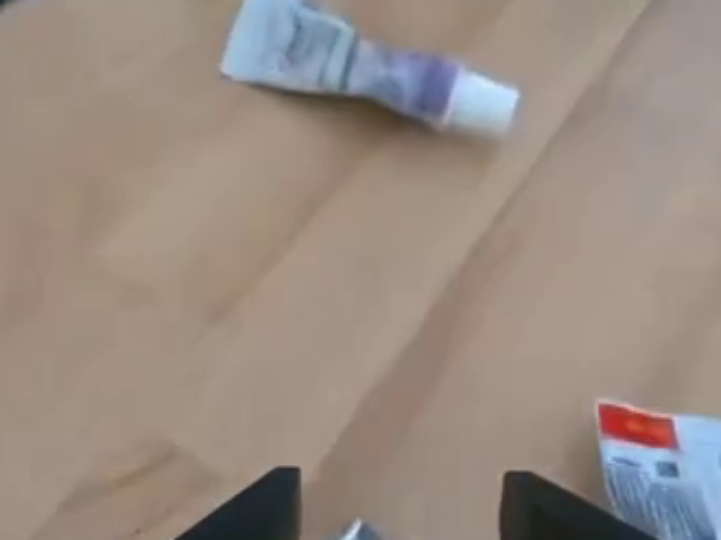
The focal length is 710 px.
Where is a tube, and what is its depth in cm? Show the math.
Location: (298, 51)
Endpoints: (234, 23), (516, 93)
Size in the image = √((516 - 234)² + (93 - 23)²) = 291 px
Physical size ≈ 9.7 cm
Distance = focal length × physical size / size in the image = 710 × 9.7 / 291 = 23.7 cm
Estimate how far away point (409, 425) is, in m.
0.186
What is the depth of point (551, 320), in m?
0.206
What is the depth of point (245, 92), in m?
0.240
